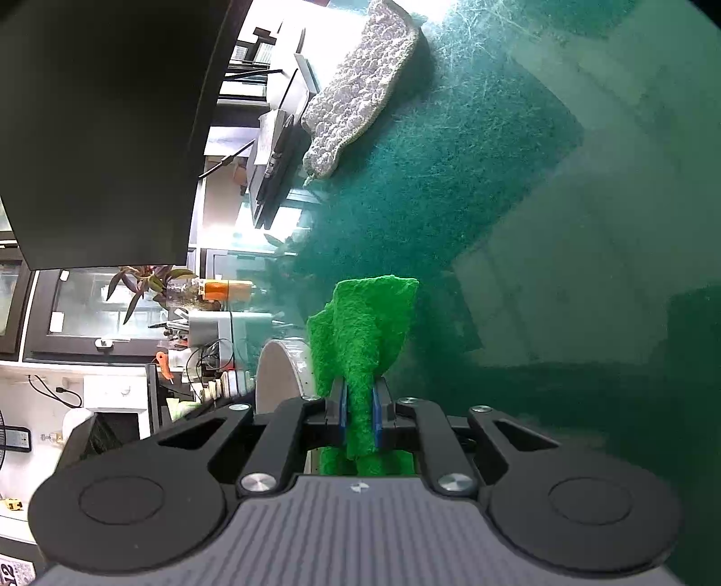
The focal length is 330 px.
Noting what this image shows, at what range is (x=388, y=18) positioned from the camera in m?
0.183

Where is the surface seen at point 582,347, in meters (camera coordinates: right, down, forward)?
(0.085, 0.016, 0.103)

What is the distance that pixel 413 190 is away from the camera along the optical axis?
0.620 ft

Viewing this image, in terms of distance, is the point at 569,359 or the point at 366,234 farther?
the point at 366,234

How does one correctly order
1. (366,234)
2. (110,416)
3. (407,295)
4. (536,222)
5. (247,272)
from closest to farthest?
(536,222) < (407,295) < (366,234) < (247,272) < (110,416)

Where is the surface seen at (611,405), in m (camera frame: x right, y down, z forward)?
(0.093, 0.036, 0.090)

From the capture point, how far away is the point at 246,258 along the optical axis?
1.786 ft

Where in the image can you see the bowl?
(276, 373)

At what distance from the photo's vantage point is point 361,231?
23.7 centimetres

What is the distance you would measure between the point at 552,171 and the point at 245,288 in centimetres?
50.4

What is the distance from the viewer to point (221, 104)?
0.395m

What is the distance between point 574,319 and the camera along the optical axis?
4.21 inches

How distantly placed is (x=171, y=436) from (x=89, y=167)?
434 millimetres

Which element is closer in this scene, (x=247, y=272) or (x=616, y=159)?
(x=616, y=159)

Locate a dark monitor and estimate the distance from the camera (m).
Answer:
(103, 125), 0.270 m

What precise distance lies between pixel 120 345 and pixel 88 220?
0.858 m

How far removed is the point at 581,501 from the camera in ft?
0.143

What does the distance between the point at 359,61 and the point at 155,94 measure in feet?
0.759

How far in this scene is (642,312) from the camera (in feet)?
0.271
